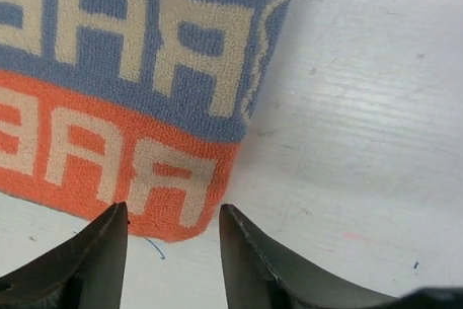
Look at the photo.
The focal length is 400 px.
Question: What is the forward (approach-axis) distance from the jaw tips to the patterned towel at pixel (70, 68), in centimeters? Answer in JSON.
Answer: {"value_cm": 5.2}

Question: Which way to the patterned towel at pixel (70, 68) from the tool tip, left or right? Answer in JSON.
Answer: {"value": "left"}

